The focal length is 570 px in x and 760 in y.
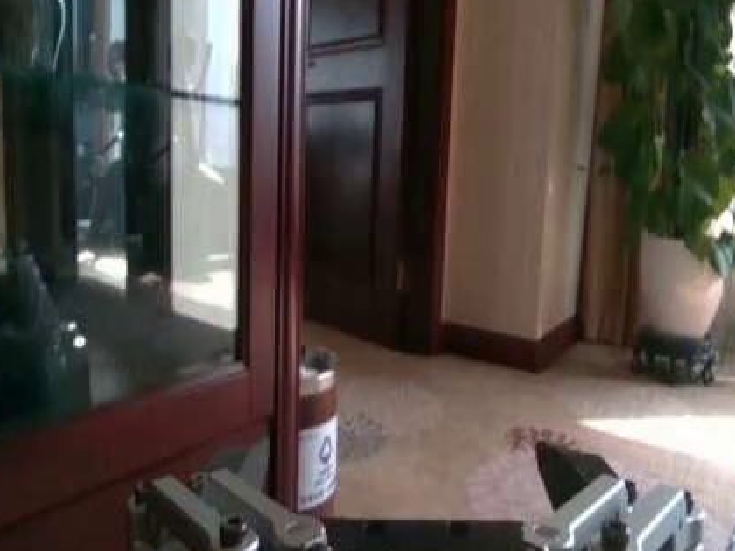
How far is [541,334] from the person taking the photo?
86.16 inches

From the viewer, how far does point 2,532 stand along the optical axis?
553mm

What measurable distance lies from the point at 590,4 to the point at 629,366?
113.5 centimetres

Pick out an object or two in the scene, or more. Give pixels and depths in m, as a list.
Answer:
- dark panelled door (359, 84): 2.429 m

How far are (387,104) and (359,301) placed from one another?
2.092 feet

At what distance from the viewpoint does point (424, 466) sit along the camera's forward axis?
1.420 m

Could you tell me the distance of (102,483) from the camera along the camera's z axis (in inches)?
24.92

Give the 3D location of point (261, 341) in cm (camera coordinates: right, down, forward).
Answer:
(-15.0, 7.0, 80.7)

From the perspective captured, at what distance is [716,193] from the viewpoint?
194.8cm

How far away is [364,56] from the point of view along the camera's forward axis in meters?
2.398

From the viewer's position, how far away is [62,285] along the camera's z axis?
60.9cm

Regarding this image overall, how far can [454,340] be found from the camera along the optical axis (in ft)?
7.614

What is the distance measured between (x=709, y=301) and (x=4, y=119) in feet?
7.359

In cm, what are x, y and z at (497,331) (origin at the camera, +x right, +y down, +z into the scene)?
(51.3, 16.4, 223.7)

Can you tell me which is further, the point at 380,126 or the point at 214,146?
the point at 380,126

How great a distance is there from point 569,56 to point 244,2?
1.777 meters

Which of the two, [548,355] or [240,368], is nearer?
[240,368]
